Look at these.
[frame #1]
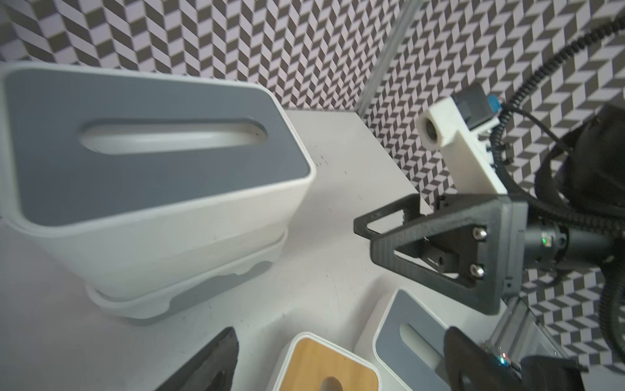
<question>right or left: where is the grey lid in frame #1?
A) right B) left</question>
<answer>B)</answer>
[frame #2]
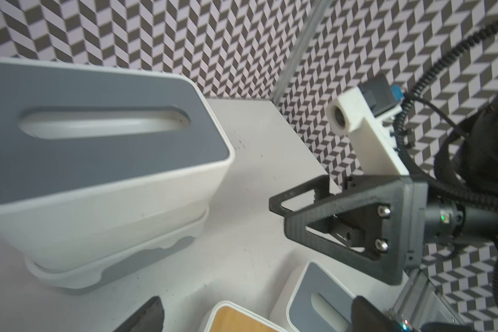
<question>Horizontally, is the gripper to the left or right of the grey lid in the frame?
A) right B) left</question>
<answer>A)</answer>
